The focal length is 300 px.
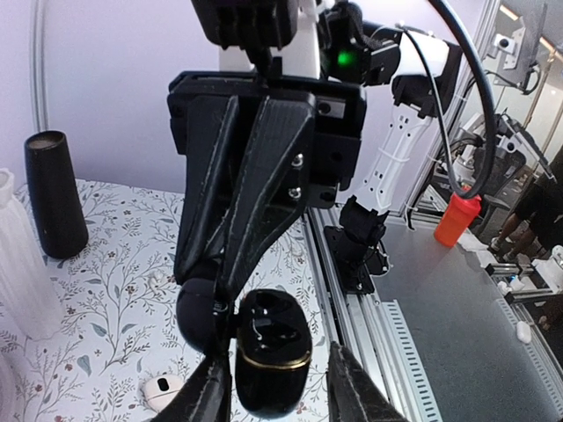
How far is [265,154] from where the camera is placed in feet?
0.36

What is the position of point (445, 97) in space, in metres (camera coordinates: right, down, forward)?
(0.251, -0.165, 0.384)

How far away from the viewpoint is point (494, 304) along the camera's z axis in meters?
0.59

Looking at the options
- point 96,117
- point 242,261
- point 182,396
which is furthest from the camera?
point 96,117

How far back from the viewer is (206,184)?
108 millimetres

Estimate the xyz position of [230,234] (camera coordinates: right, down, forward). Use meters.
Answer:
(-0.016, 0.009, 0.101)

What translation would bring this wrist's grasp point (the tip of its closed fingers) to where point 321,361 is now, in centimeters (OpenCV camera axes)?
(6.4, 18.3, 31.7)

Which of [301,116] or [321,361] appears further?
[321,361]

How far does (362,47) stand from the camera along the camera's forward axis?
0.20 meters

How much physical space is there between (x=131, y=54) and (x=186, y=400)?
2.208 feet

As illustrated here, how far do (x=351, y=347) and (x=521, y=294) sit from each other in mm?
567

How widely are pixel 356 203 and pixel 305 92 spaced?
0.44 metres

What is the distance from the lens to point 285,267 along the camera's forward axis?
56.5cm

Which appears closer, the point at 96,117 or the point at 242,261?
the point at 242,261

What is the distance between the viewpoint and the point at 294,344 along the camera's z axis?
80 millimetres

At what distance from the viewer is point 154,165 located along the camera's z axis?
69.1 cm

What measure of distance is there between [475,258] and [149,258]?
33.17 inches

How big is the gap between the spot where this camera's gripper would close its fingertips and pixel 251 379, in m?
0.02

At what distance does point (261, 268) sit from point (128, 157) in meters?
0.43

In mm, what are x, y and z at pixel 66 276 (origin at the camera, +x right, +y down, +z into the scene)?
(-359, 118, 411)

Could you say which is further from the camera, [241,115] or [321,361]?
[321,361]

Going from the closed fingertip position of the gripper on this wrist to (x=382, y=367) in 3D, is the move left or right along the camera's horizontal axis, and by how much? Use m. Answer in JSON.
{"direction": "right", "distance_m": 0.165}

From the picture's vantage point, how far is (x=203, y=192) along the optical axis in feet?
0.35

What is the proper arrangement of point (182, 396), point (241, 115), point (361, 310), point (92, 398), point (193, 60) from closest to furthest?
point (182, 396) → point (241, 115) → point (92, 398) → point (361, 310) → point (193, 60)

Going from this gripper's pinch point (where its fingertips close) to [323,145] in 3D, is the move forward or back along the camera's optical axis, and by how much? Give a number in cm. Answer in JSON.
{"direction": "forward", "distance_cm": 4.8}

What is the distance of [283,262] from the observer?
1.896ft

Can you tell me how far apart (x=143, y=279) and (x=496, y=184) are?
7.050 feet
